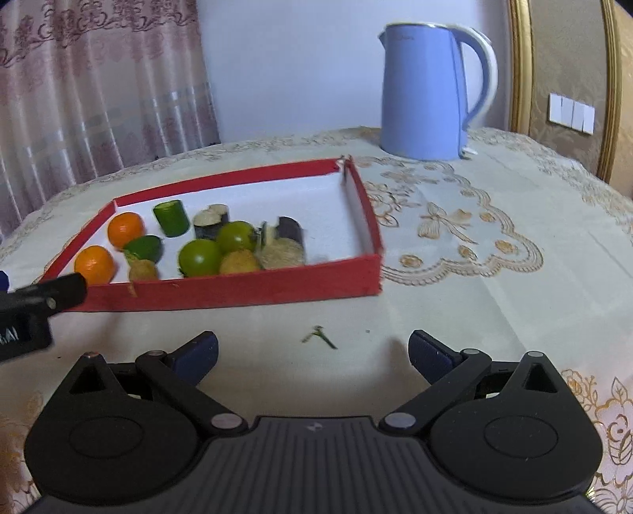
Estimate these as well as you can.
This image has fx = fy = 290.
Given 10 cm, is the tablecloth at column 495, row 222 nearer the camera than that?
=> No
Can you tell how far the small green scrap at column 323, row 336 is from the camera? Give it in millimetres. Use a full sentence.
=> The camera is separated from the small green scrap at column 323, row 336 by 178 mm.
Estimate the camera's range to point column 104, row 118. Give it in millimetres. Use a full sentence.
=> From the lens, point column 104, row 118 is about 759 mm away.
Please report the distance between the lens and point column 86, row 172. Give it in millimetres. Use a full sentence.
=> The camera sees point column 86, row 172 at a depth of 801 mm.
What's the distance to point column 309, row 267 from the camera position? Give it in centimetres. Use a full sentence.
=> Measured from the camera, point column 309, row 267 is 18 cm away.
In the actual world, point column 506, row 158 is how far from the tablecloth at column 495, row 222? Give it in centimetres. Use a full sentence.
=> Measured in 3D, the distance from point column 506, row 158 to the tablecloth at column 495, row 222 is 27 cm.
